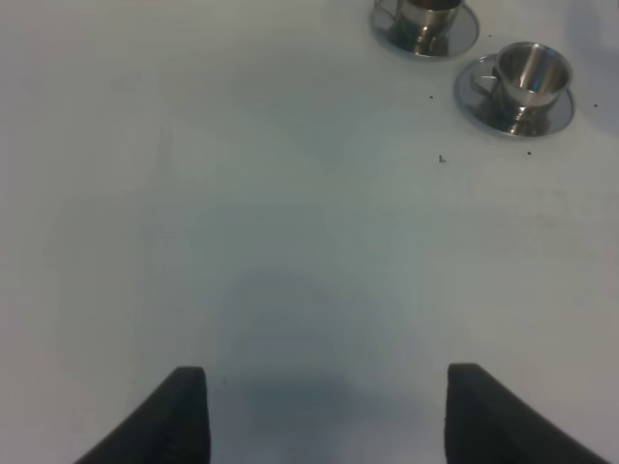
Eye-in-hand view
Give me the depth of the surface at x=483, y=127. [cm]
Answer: That's 50.5 centimetres.
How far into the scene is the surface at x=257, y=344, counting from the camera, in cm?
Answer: It's 38.6 centimetres away.
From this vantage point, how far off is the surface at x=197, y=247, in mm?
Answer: Roughly 426 millimetres.
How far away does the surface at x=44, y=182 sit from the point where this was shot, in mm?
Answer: Approximately 452 millimetres.
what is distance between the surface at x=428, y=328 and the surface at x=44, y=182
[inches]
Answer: About 12.1 inches.
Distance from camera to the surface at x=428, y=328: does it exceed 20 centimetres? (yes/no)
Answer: yes
